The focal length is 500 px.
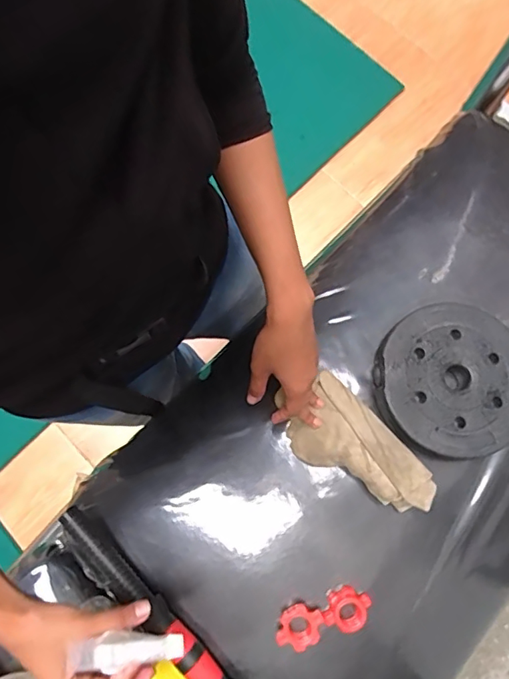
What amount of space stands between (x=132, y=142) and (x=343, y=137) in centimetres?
135.9

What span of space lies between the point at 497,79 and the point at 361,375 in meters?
0.562

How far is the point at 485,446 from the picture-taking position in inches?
21.56

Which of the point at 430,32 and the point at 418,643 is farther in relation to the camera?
the point at 430,32

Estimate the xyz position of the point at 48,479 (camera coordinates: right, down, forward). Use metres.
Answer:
(-0.495, 0.336, 1.192)

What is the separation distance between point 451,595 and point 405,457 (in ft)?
0.605

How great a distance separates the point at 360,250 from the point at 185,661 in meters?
0.524

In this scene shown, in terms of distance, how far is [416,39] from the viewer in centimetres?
145.6

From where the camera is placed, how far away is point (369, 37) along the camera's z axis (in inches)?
57.11

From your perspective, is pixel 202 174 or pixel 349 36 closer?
pixel 202 174

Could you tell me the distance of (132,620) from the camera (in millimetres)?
424

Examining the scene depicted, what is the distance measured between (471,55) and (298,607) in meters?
1.533

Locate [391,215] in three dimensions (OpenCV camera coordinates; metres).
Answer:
(0.188, -0.170, 0.681)

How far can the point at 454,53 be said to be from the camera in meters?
1.428

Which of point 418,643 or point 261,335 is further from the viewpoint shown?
point 418,643

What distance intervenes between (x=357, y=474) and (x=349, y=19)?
143.8 cm

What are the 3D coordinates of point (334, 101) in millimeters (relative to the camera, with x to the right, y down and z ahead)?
(234, -697, 1452)

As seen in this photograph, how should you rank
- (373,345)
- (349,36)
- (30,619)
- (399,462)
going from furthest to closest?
(349,36), (373,345), (399,462), (30,619)

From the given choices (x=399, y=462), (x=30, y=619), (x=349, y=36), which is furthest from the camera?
(x=349, y=36)

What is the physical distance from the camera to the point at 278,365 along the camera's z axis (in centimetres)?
47.0

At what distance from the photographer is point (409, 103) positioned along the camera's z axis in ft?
4.638

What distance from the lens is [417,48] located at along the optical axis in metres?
1.431

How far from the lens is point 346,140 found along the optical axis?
145.2 centimetres
